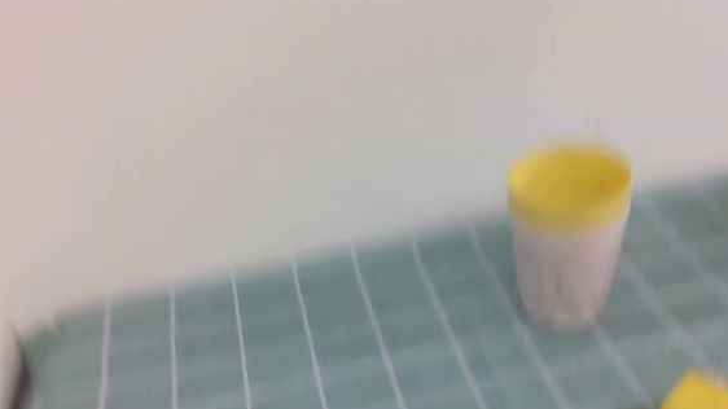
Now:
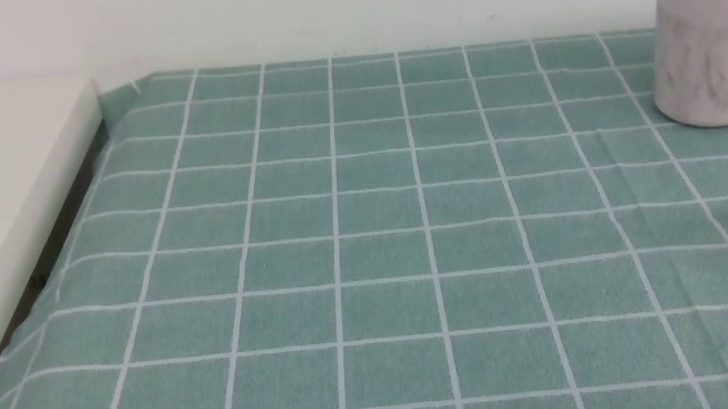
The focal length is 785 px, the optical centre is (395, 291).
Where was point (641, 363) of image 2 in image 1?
out of view
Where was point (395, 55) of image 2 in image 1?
[293, 264]
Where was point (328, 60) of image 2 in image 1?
[231, 272]
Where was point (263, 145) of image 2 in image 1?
[181, 387]
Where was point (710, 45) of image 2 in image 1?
[559, 277]
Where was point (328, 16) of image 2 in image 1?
[227, 243]
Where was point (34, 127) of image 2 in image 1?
out of view
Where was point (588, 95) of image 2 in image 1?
[467, 299]
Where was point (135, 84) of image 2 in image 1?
[52, 324]
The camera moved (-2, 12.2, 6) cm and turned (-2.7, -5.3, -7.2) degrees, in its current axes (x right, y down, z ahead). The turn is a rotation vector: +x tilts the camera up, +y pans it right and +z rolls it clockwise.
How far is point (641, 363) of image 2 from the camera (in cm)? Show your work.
In image 1: out of view, so can't triangulate
Estimated depth ≈ 34.6 cm
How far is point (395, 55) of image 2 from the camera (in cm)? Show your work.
In image 1: (293, 264)
Lens distortion: small
Corrected for the turn = (293, 264) rotated by (2.7, 5.3, 7.2) degrees = (372, 219)
Disparity in y = 219 − 55 = 164 px
Pixels from centre = 219 − 291 = -72 px
Depth = (focal length × move down − pixels from centre × move ahead) / disparity = (785 × 12.2 − (-72) × 6) / 164 = (9577 − (-432)) / 164 = 10009 / 164 = 61.0 cm
